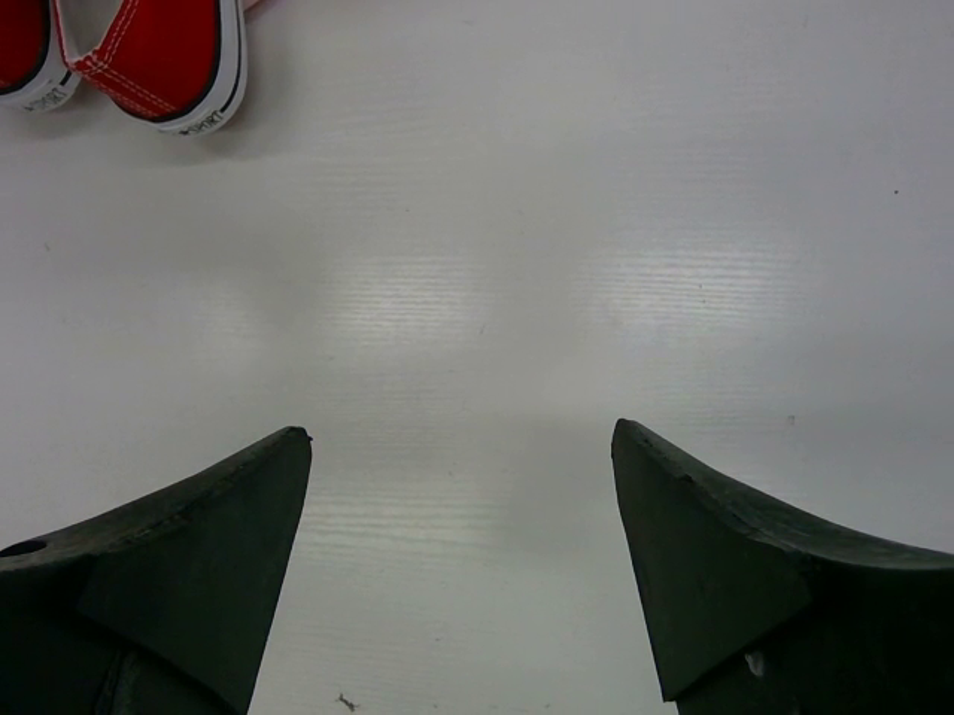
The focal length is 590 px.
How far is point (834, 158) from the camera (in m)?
0.293
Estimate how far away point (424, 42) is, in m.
0.316
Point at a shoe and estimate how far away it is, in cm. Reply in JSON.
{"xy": [167, 58], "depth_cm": 25.2}
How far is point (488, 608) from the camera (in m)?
0.322
